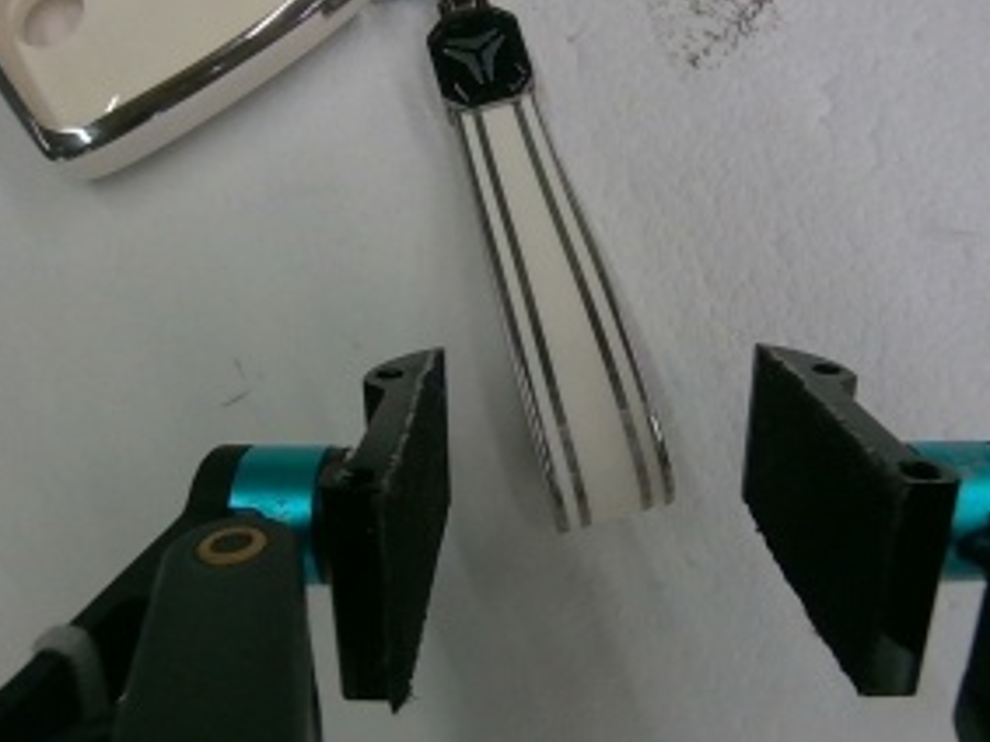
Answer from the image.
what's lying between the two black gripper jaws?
a white strap with dark stripes
Width of the white striped strap at (568, 344) please. Answer in centimetres.
approx. 1.7 cm
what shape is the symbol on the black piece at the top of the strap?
three-pointed, like a y
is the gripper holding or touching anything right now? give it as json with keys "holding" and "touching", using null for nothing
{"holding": null, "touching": null}
